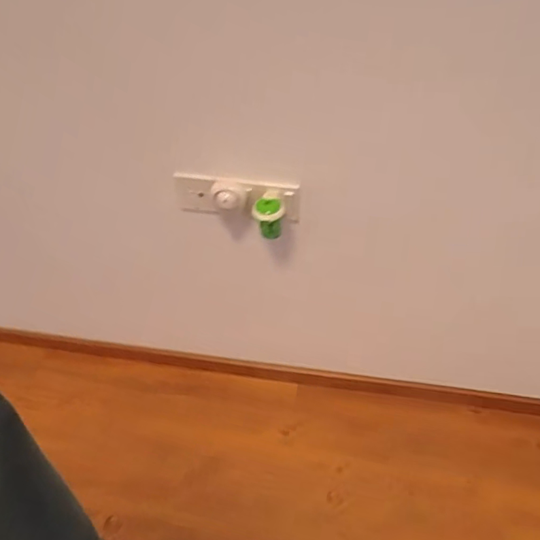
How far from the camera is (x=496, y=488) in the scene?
48.04 inches

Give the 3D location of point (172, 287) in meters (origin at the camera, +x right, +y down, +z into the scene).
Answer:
(-0.246, 0.045, 1.272)

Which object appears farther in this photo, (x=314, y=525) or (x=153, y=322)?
(x=153, y=322)

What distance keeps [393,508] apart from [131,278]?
0.855m

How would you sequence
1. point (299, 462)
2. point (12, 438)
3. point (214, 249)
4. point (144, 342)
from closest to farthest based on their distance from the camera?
point (12, 438)
point (214, 249)
point (299, 462)
point (144, 342)

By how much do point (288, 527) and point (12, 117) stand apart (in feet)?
3.441

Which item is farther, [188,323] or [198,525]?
[188,323]

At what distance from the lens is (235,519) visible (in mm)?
1210

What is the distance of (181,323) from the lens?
136.0 centimetres

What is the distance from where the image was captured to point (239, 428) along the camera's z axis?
134.8 cm

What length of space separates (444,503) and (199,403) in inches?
26.78

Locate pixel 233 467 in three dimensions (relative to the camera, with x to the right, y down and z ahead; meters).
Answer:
(-0.093, 0.505, 1.283)

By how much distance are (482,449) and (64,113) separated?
122.3 centimetres

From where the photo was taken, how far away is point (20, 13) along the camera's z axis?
698mm

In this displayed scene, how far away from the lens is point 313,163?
0.668 m

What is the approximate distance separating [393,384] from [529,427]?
1.184 feet

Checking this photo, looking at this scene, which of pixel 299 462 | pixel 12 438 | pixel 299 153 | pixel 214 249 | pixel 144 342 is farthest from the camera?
pixel 144 342

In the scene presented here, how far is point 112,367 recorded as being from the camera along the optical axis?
1.507 meters

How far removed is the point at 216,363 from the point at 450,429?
0.664 metres

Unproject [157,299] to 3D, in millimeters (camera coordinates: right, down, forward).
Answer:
(-293, 76, 1313)

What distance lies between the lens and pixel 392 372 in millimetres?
1354

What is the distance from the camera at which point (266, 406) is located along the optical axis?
1.381m

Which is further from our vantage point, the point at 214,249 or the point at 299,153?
the point at 214,249
